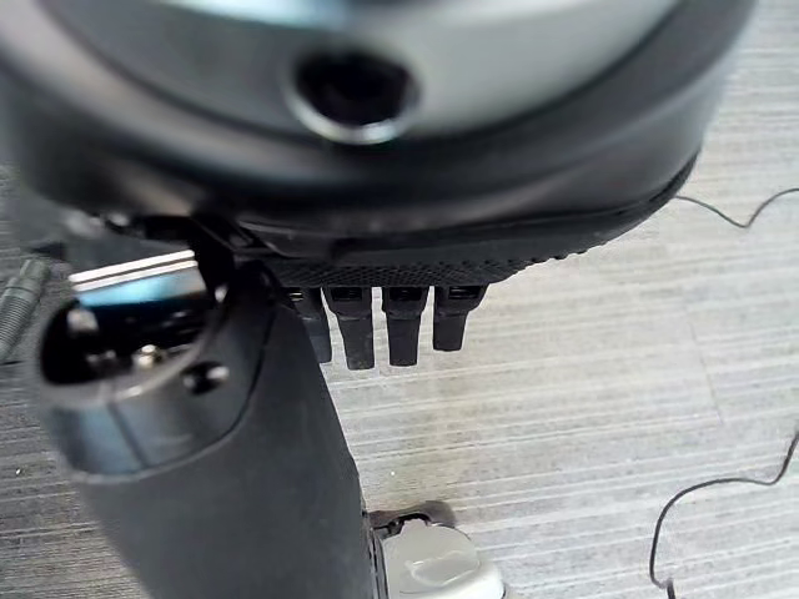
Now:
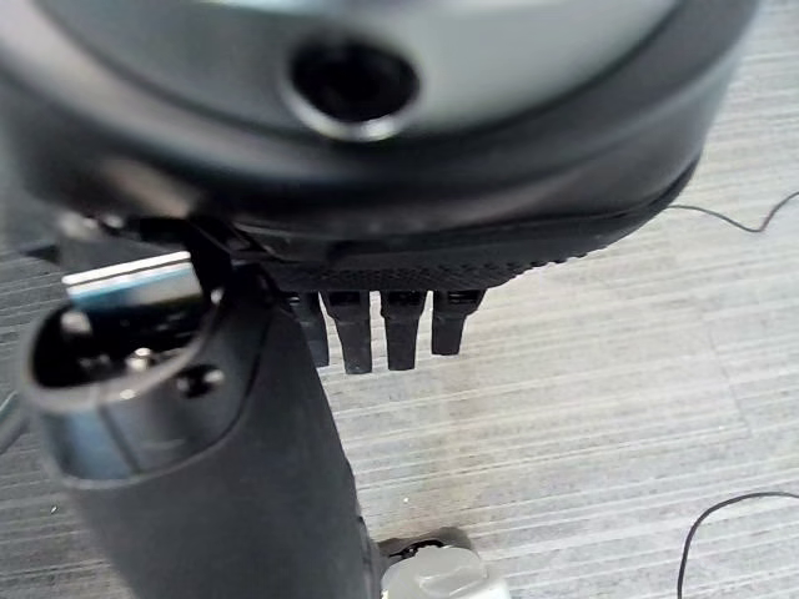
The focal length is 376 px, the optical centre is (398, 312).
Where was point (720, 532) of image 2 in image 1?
[689, 513]
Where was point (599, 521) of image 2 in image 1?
[578, 498]
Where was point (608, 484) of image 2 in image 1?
[588, 464]
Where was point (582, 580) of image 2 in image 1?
[558, 554]
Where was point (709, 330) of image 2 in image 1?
[693, 320]
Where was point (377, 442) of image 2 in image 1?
[365, 417]
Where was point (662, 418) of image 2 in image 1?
[642, 403]
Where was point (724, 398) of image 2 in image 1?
[701, 387]
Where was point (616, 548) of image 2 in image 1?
[591, 523]
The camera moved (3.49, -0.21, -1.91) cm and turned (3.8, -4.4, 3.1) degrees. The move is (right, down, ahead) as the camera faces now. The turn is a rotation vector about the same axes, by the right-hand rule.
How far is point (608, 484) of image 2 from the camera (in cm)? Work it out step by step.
Same point in image 1: (588, 464)
Lens distortion: small
Corrected for the turn = (588, 464) rotated by (-3.8, 4.4, -3.1) degrees = (642, 489)
Shift in x = 642 - 608 = 34 px
Pixels from centre = 642 - 398 = 244 px
Depth = (focal length * move right - pixels from centre * move ahead) / shift = (376 * 3.49 - 244 * (-1.91)) / 34 = (1312.24 - (-466.04)) / 34 = 1778.28 / 34 = 52.3 cm
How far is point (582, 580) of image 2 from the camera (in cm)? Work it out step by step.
Same point in image 1: (558, 554)
Lens distortion: small
Corrected for the turn = (558, 554) rotated by (-3.8, 4.4, -3.1) degrees = (617, 591)
Shift in x = 617 - 582 = 35 px
Pixels from centre = 617 - 398 = 219 px
Depth = (focal length * move right - pixels from centre * move ahead) / shift = (376 * 3.49 - 219 * (-1.91)) / 35 = (1312.24 - (-418.29)) / 35 = 1730.53 / 35 = 49.4 cm
